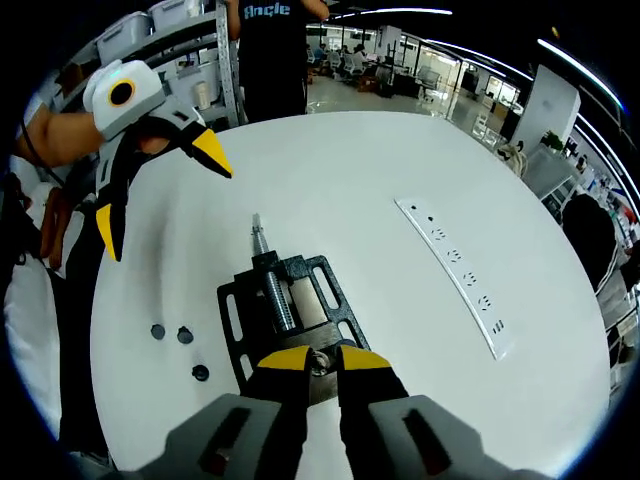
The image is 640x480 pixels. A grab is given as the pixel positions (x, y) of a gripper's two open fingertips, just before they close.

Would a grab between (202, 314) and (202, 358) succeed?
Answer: No

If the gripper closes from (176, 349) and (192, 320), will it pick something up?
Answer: Yes

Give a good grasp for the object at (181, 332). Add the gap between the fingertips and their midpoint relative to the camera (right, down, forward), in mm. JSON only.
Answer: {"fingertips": [[179, 352], [190, 319]], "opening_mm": 43, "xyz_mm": [-158, 102, 188]}

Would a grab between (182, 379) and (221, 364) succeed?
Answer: Yes

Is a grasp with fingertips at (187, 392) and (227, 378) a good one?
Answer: No

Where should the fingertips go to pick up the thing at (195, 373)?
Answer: [[182, 363], [223, 382]]

